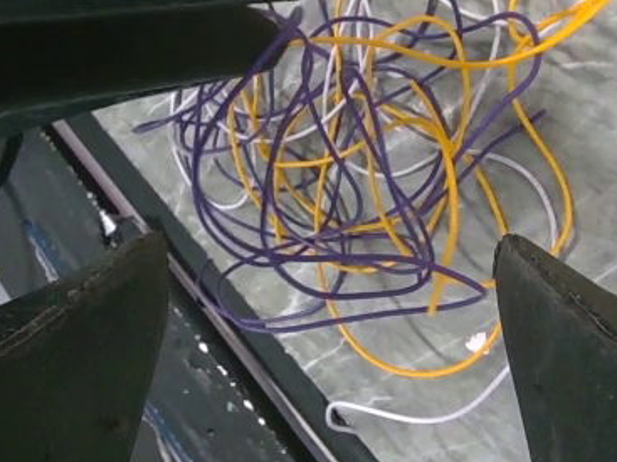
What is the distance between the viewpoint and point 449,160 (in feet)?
0.766

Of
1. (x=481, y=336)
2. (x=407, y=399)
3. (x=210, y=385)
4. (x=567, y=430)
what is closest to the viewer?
(x=567, y=430)

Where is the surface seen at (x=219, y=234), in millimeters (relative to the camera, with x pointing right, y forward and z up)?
(-43, 331, -1)

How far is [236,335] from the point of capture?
0.335m

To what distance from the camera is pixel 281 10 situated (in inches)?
11.33

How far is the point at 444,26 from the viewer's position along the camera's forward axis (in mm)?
228

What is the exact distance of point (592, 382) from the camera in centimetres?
8.8

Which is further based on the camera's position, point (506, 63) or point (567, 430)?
point (506, 63)

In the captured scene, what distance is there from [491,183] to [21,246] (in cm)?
34.3

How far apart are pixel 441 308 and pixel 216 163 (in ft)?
0.452

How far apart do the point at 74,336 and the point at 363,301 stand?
0.182 metres

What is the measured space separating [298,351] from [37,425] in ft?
0.699

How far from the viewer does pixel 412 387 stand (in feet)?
0.863

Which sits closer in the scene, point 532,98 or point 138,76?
point 138,76

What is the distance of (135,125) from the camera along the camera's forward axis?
1.208 ft

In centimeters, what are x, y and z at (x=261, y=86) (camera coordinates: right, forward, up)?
(-2.1, 29.9, 6.6)

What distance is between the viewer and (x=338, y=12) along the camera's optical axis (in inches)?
10.40

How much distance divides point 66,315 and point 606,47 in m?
0.176

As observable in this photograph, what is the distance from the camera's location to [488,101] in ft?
0.743

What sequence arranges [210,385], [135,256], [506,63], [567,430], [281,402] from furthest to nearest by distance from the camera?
1. [210,385]
2. [281,402]
3. [506,63]
4. [135,256]
5. [567,430]

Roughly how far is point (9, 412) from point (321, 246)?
20.2 cm

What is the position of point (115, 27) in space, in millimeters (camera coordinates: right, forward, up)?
(-47, 158, 49)

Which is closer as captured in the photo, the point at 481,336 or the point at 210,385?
the point at 481,336
